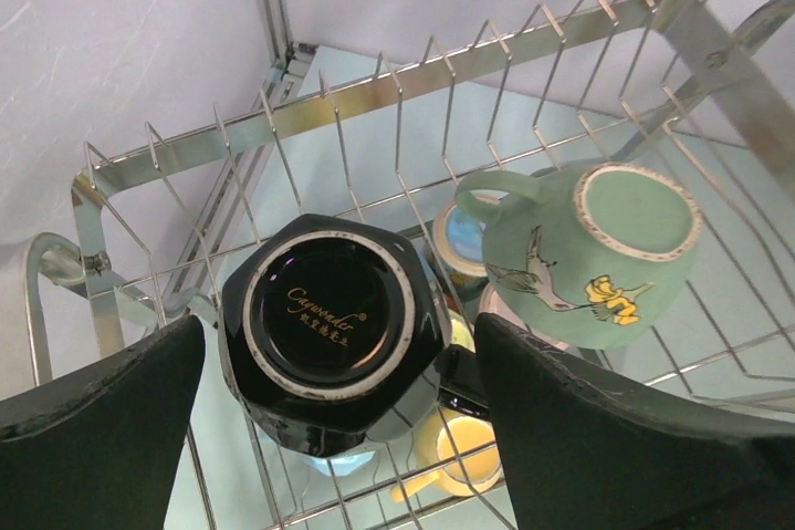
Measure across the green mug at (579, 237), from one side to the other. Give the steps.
Actual size: about 8.4 cm
Edge pixels: (576, 166), (586, 346)
Apparent size = sqrt((586 - 576)^2 + (346 - 166)^2) = 180 px
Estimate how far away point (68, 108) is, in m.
0.40
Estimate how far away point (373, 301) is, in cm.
12.8
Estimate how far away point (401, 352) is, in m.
0.12
